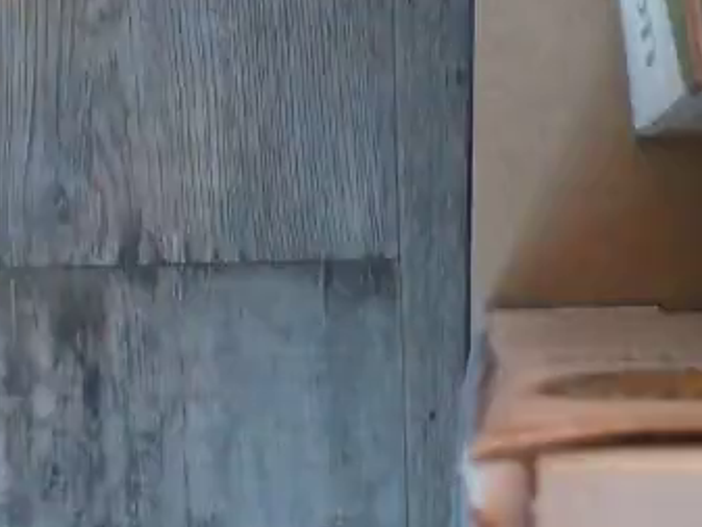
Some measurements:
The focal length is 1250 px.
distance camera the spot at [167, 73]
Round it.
0.38 m
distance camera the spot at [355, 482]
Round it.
0.37 m
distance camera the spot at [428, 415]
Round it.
0.37 m
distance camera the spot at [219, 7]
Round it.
0.38 m
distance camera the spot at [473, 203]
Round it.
0.29 m
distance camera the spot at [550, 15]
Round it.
0.29 m
